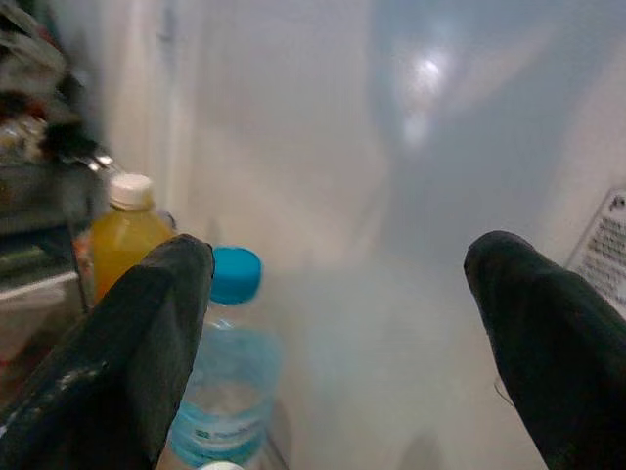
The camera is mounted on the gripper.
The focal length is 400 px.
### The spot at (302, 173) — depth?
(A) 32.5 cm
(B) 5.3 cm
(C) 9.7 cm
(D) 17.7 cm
(A) 32.5 cm

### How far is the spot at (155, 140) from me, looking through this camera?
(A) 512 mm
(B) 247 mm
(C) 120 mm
(A) 512 mm

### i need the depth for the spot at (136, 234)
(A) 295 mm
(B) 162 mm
(A) 295 mm

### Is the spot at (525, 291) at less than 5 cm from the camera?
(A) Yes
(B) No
(B) No

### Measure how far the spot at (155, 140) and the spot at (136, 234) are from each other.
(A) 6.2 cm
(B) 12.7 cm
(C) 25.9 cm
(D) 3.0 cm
(C) 25.9 cm

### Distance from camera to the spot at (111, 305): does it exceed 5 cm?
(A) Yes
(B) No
(A) Yes

